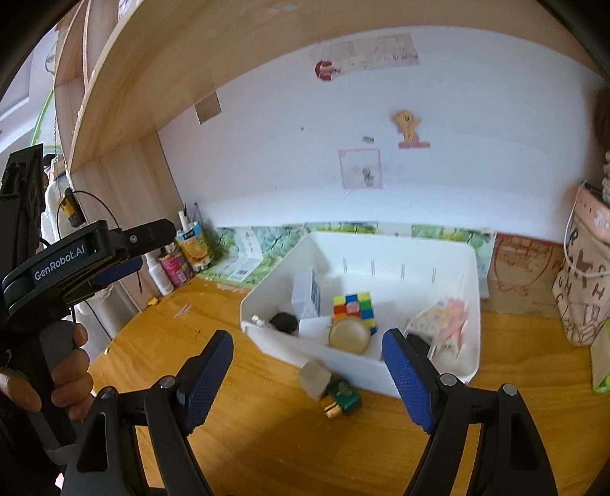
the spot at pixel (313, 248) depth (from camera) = 472mm
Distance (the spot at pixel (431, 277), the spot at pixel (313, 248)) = 237mm
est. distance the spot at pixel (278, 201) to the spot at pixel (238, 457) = 461mm
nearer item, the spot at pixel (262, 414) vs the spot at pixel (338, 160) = the spot at pixel (262, 414)
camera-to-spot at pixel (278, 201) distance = 479mm
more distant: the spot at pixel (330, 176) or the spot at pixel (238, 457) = the spot at pixel (330, 176)
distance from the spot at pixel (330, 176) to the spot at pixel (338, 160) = 35mm
